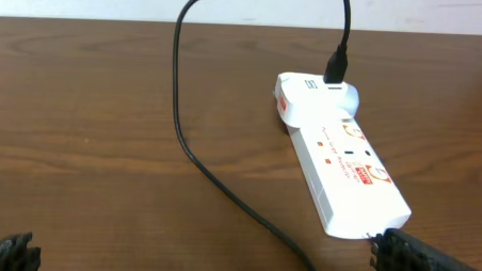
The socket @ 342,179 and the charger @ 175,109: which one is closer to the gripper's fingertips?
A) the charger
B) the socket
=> B
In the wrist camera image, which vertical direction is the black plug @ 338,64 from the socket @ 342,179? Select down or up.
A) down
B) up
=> B
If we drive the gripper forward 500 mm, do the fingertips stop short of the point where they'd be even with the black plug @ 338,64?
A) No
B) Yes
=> A
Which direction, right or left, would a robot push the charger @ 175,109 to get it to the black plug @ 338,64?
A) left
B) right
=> B
